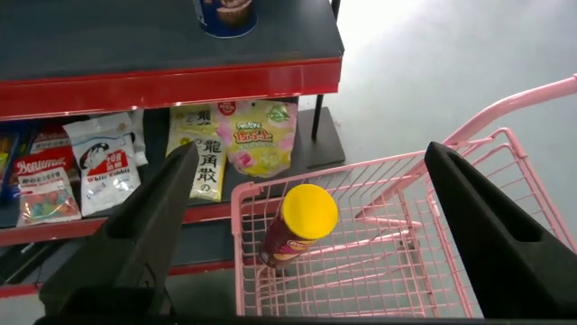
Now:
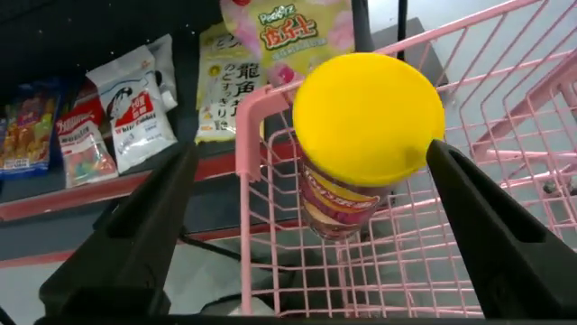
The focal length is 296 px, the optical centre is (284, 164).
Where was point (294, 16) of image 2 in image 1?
[259, 129]
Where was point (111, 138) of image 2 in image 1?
[78, 183]
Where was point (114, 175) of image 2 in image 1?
[76, 217]
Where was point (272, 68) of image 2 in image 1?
[237, 153]
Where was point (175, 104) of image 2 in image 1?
[146, 162]
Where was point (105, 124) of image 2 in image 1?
[71, 169]
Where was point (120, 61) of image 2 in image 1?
[99, 121]
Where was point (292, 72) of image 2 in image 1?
[249, 158]
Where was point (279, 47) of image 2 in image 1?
[244, 142]
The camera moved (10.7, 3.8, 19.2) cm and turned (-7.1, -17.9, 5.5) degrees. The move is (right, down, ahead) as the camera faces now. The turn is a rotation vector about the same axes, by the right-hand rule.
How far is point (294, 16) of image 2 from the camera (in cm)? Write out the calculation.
In image 1: (259, 129)
Lens distortion: small
Without the rotation = (259, 129) rotated by (7.1, 17.9, -5.5) degrees = (348, 88)
Shift in y = 88 - 16 = 72 px
Pixels from centre = 88 - 164 = -76 px
Depth = (focal length × move down - pixels from centre × move ahead) / shift = (296 × 3.8 - (-76) × 19.2) / 72 = (1124.8 - (-1459.2)) / 72 = 2584 / 72 = 35.9 cm
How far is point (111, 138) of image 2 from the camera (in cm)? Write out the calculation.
In image 1: (78, 183)
Lens distortion: small
Without the rotation = (78, 183) rotated by (7.1, 17.9, -5.5) degrees = (195, 159)
Shift in x = 195 - 111 = 84 px
Pixels from centre = 195 - 284 = -89 px
Depth = (focal length × move right - pixels from centre × move ahead) / shift = (296 × 10.7 - (-89) × 19.2) / 84 = (3167.2 - (-1708.8)) / 84 = 4876 / 84 = 58.0 cm
